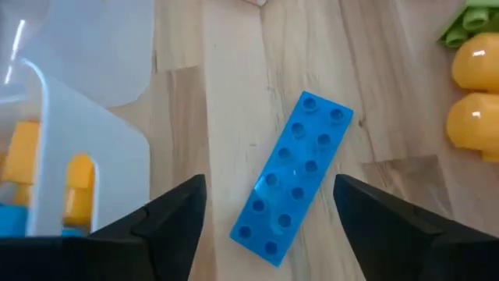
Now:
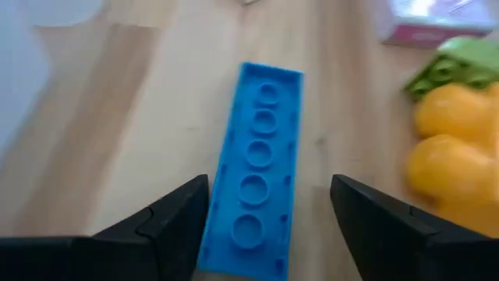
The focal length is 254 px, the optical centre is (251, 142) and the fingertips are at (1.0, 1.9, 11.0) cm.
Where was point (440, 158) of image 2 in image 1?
[476, 120]
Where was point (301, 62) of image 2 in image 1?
[326, 44]
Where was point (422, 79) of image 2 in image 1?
[454, 30]
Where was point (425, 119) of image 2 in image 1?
[461, 75]
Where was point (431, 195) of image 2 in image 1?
[473, 149]
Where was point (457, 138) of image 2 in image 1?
[492, 95]
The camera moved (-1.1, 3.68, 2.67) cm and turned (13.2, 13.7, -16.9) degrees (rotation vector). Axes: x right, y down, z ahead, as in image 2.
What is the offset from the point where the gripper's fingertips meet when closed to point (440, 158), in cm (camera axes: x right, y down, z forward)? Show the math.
In image 1: (476, 120)
Lens distortion: small
Without the rotation = (476, 120) rotated by (-13.2, -13.7, 16.9) degrees = (380, 227)
Shift in y = 227 − 158 = 69 px
Pixels from centre = 227 − 142 = 85 px
Depth = (focal length × move down − pixels from centre × move ahead) / shift = (254 × 3.68 − 85 × 2.67) / 69 = (934.72 − 226.95) / 69 = 707.77 / 69 = 10.3 cm
Right of the camera = (x − centre x) × depth / focal length = (440 − 251) × 10.3 / 254 = 7.7 cm
Down from the camera = (y − centre y) × depth / focal length = (158 − 142) × 10.3 / 254 = 0.6 cm
From the fingertips = (right, down, depth) − fingertips = (7.7, 0.6, 10.3) − (1.0, 1.9, 11.0) = (6.7, -1.3, -0.7) cm
Between the fingers? no
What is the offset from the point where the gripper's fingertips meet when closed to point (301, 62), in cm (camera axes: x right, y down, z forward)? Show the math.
In image 1: (326, 44)
Lens distortion: small
Without the rotation = (326, 44) rotated by (-13.2, -13.7, 16.9) degrees = (276, 124)
Shift in y = 124 − 62 = 62 px
Pixels from centre = 124 − 142 = -18 px
Depth = (focal length × move down − pixels from centre × move ahead) / shift = (254 × 3.68 − (-18) × 2.67) / 62 = (934.72 − (-48.06)) / 62 = 982.78 / 62 = 15.9 cm
Right of the camera = (x − centre x) × depth / focal length = (301 − 251) × 15.9 / 254 = 3.1 cm
Down from the camera = (y − centre y) × depth / focal length = (62 − 142) × 15.9 / 254 = -5.0 cm
From the fingertips = (right, down, depth) − fingertips = (3.1, -5.0, 15.9) − (1.0, 1.9, 11.0) = (2.1, -6.9, 4.9) cm
Between the fingers? no
